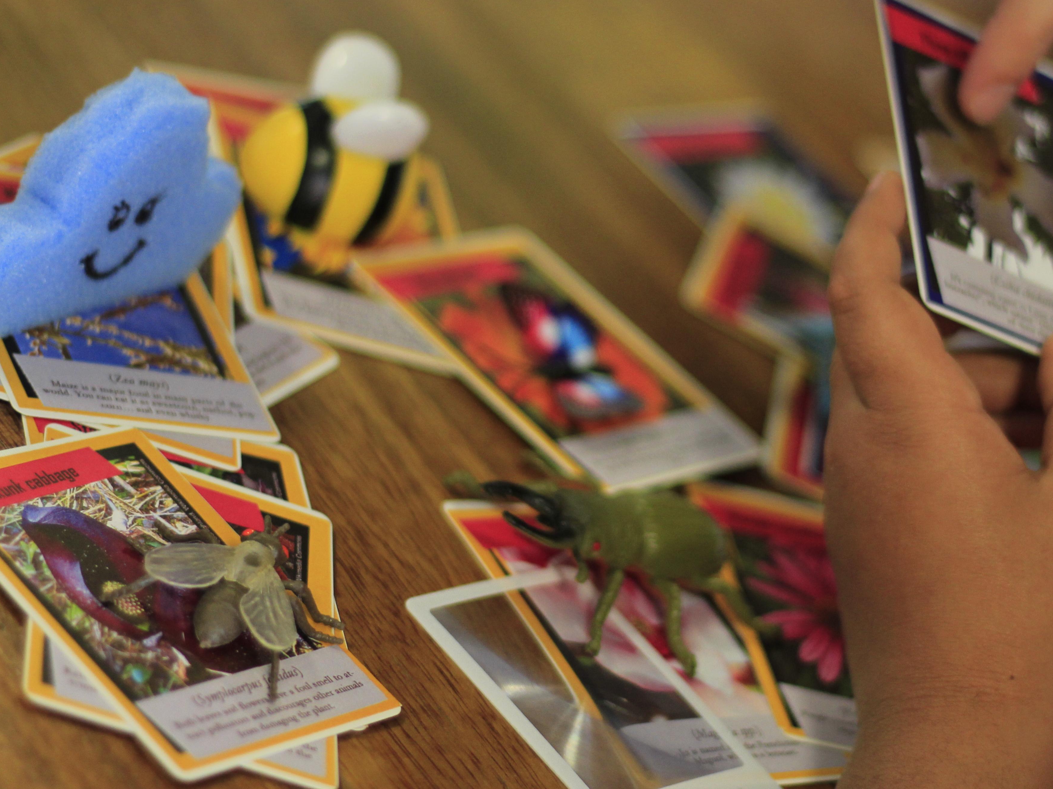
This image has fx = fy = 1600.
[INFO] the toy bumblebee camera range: 37.7 centimetres.
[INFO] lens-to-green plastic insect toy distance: 33.1 centimetres.
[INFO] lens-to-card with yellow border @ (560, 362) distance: 39.9 centimetres.
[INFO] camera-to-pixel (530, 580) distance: 32.8 centimetres.
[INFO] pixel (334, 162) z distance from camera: 37.6 centimetres.
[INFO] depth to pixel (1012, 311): 36.5 centimetres.
